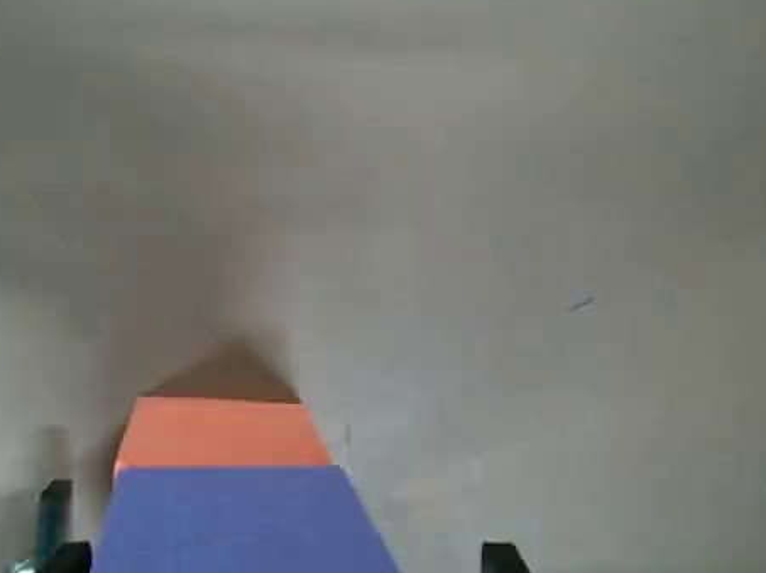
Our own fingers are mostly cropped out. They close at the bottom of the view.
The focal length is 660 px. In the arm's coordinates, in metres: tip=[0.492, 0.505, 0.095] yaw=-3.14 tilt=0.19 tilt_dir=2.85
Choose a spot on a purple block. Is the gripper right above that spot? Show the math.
Purple block: at (244, 551)
Spot straight below the gripper: (292, 548)
Gap right in the image ≈ -0.013 m
Gap up in the image ≈ 0.019 m
Image right, in the arm's axes = (cos(yaw), sin(yaw)) = (cos(-3.14), sin(-3.14)) = (-1.000, -0.002)
Image up, in the arm's axes = (-sin(yaw), cos(yaw)) = (0.002, -1.000)
Move = gap right × image right + gap up × image up = -0.013 × (-1.000, -0.002) + 0.019 × (0.002, -1.000) = (0.013, -0.019) m
Target = tip + move = (0.492, 0.505) + (0.013, -0.019) = (0.505, 0.486) m
Length of the move = √(0.013² + (-0.019)²) = 0.023 m
Lined up (within 0.02 m)? 0.023 ≥ 0.02, so no
